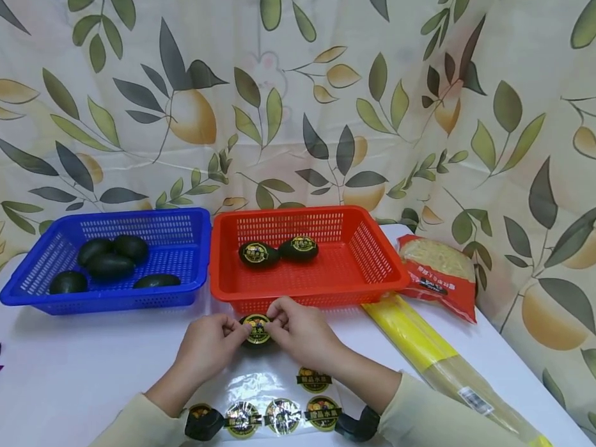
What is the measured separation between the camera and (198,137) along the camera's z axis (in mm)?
584

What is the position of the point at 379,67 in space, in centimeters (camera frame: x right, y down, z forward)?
(14.9, -31.8, 59.2)

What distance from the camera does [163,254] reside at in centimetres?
70.5

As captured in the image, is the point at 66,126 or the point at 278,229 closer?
the point at 66,126

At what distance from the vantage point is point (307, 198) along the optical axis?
73.5 cm

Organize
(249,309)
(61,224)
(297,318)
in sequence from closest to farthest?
(297,318)
(249,309)
(61,224)

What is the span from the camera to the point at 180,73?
19.94 inches

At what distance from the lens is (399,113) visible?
65.6 centimetres

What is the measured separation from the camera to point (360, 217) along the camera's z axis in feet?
2.348

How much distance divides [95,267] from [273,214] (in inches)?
15.96

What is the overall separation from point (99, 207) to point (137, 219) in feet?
0.281

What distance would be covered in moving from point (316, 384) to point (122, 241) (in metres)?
0.511

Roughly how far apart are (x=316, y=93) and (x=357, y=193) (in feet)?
0.933

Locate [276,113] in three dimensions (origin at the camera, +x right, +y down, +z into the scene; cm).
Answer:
(-4.1, -23.5, 59.4)

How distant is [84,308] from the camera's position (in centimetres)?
51.2

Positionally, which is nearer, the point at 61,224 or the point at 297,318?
the point at 297,318

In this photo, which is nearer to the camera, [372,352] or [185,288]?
[185,288]

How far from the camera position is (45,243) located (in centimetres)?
56.9

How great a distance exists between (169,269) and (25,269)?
26.4cm

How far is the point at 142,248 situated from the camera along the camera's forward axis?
65.8 centimetres

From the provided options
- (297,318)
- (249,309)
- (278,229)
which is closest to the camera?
(297,318)

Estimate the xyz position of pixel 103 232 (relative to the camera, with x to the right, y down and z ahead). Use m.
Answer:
(-0.456, 0.024, 0.671)

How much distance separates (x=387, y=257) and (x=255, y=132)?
0.372 meters
